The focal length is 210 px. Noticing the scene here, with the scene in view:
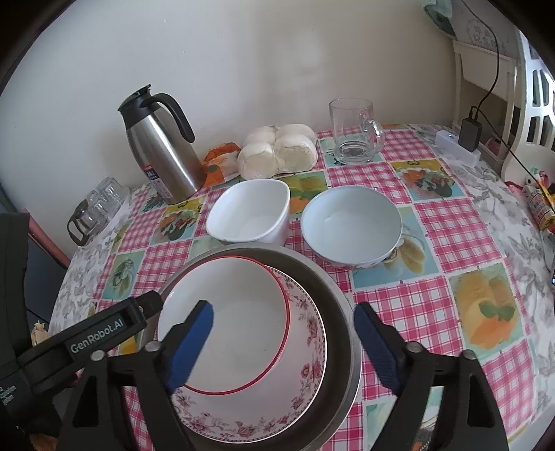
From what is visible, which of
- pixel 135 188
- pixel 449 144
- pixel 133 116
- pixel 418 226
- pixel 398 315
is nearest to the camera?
pixel 398 315

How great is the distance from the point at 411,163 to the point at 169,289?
44.9 centimetres

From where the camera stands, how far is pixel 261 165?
368mm

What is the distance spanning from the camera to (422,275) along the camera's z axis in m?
0.216

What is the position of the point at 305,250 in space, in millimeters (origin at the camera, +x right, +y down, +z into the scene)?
(32, 8, 282)

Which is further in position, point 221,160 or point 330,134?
point 330,134

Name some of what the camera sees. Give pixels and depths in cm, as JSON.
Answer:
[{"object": "metal pan", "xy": [342, 312], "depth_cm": 16.3}, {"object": "floral plate", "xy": [305, 378], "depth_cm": 15.3}, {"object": "thermos", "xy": [162, 152], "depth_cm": 35.9}]

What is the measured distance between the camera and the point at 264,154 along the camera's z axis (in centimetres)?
35.1

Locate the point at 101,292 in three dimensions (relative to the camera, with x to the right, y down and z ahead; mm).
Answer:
(-403, 108, 342)

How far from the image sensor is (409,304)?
20.2 centimetres

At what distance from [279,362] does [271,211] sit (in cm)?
21.8

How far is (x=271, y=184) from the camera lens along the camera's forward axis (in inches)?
11.40

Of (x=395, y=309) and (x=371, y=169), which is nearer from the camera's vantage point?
(x=395, y=309)

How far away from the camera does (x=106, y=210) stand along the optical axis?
0.496 meters

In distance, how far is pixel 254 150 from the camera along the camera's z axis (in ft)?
1.150

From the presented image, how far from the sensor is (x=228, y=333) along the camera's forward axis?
19.6cm

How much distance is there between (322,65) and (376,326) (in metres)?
0.556

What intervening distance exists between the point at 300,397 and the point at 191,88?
0.640 m
